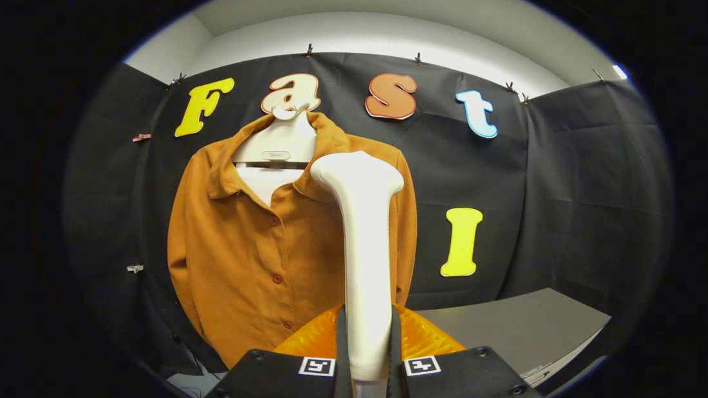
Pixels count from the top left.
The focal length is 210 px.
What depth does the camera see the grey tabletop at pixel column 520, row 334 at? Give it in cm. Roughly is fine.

23 cm

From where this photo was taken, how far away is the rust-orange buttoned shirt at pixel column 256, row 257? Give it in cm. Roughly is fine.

29 cm

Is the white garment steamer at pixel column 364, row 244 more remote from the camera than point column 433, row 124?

Nope

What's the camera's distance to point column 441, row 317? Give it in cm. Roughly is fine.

37 cm

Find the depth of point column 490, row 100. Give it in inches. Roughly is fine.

31 in

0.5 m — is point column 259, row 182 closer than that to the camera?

Yep

